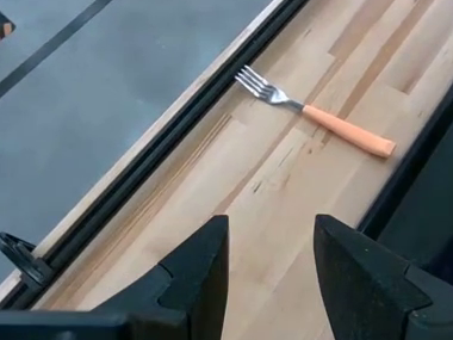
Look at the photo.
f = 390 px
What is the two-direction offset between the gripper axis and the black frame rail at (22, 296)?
Left by 227 mm, down by 193 mm.
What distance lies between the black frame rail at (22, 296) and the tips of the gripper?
About 366 mm.
